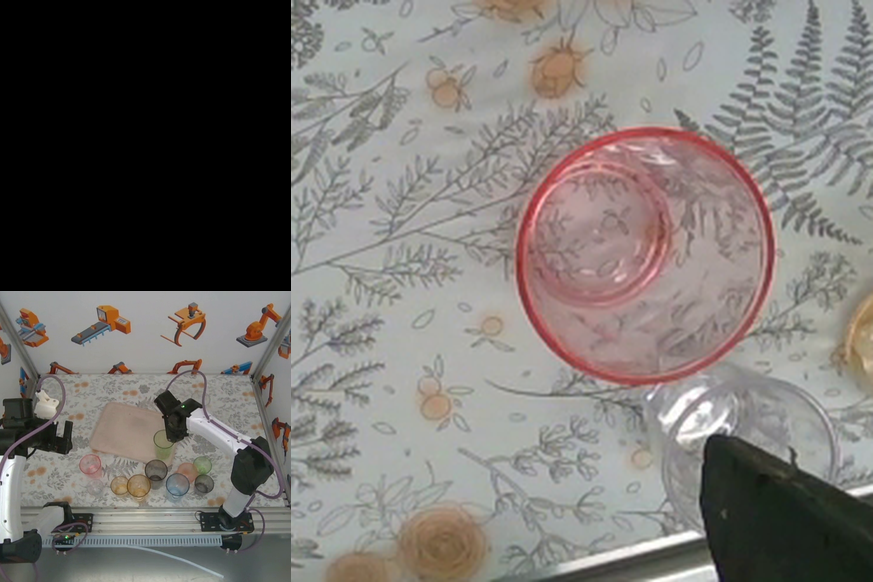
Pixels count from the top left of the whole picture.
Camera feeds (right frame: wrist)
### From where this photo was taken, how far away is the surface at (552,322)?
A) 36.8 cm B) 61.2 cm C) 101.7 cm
A

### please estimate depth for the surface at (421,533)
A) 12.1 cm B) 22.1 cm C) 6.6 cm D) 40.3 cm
D

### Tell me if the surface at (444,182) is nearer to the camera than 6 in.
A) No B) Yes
A

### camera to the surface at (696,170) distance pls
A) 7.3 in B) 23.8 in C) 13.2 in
C

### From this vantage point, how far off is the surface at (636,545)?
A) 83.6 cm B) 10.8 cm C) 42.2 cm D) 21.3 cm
C

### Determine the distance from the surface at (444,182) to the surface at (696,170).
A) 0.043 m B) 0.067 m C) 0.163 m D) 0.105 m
D

